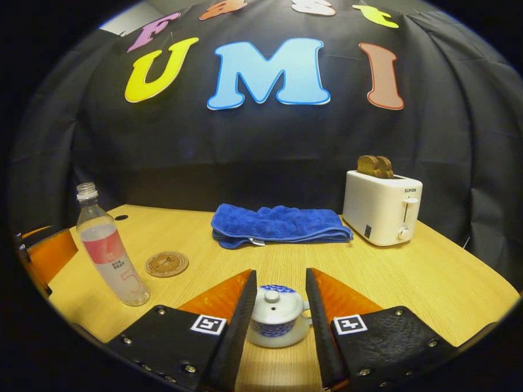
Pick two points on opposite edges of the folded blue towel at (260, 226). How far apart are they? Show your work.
Actual span ≈ 31.8 cm
Edge pixels: (211, 226), (345, 226)
Apparent span = 345 - 211 = 134 px
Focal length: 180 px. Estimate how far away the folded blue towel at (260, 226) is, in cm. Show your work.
Distance = focal length × actual span / apparent span = 180 × 31.8 / 134 = 42.7 cm
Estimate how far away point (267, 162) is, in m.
0.552
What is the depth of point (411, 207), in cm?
32.7
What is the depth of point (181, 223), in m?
0.493
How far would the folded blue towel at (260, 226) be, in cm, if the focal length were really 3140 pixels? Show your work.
Distance = focal length × actual span / apparent span = 3140 × 31.8 / 134 = 745.2 cm
